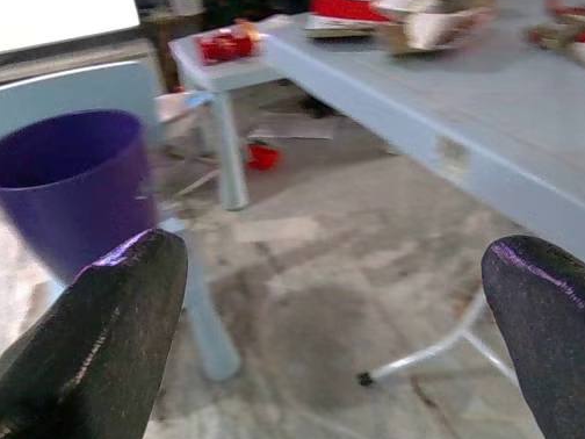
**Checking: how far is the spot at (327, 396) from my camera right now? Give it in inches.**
Depth: 39.9in.

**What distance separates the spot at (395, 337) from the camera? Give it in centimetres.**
Its depth is about 112.4cm.

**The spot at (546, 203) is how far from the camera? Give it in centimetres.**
About 30.8cm.

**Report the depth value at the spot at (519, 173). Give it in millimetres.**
It's about 321mm away.

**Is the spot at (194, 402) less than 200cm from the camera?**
Yes.

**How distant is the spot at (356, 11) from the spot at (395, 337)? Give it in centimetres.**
~76.1cm

